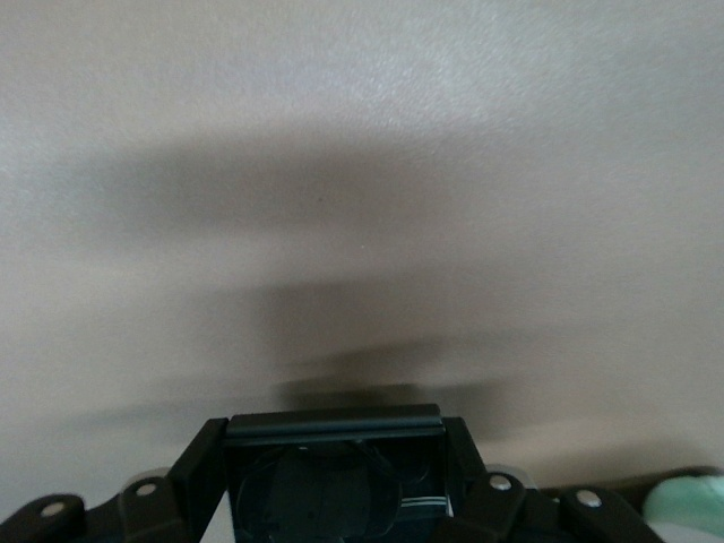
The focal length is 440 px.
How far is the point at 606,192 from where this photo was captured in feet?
0.459

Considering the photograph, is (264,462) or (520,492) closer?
(520,492)

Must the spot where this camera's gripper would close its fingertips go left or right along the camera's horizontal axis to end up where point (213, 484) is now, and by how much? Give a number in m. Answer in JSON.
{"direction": "left", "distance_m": 0.037}

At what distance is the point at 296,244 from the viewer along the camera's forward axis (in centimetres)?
14.6

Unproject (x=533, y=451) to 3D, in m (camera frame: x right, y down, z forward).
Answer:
(0.066, 0.070, 0.171)

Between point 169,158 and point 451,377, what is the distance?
0.401ft

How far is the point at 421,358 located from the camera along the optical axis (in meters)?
0.159

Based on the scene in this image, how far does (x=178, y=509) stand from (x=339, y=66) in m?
0.124

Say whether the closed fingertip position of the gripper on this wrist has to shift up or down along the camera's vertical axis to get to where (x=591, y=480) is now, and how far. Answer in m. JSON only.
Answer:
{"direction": "down", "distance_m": 0.024}

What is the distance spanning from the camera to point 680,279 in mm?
149

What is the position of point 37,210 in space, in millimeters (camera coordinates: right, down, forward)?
(-108, -21, 143)

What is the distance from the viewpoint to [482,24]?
0.125 meters

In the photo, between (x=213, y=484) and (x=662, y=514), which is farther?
(x=662, y=514)

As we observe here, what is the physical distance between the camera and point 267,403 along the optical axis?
0.543ft

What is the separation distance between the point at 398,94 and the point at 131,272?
106mm

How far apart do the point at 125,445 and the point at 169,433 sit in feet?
0.063

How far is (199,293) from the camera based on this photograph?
0.497ft

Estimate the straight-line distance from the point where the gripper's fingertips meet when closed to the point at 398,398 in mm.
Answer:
27

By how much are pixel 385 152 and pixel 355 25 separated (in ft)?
0.120

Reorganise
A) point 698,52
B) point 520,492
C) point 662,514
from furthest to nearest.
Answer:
point 662,514, point 698,52, point 520,492

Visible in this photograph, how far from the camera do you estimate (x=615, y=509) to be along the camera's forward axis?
96 mm

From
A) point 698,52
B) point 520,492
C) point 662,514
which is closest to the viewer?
point 520,492

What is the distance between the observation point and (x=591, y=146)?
0.444ft

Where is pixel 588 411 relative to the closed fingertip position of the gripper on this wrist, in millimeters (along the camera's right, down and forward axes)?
(96, -7, 1)

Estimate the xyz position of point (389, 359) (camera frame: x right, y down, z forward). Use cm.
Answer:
(0.9, 3.1, 16.0)

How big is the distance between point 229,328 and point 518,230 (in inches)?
4.14
